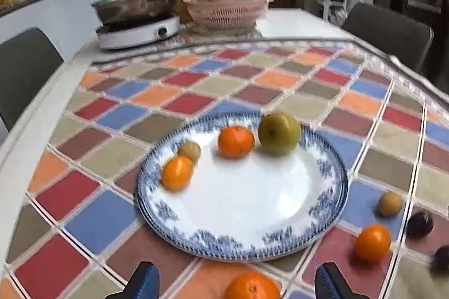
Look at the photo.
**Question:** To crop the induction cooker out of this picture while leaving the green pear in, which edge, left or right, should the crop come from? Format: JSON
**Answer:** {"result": "left"}

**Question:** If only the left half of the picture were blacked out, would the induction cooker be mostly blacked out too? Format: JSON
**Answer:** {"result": "yes"}

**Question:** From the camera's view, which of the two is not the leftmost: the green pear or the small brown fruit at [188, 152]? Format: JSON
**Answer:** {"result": "the green pear"}

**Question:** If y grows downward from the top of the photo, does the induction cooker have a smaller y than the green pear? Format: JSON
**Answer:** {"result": "yes"}

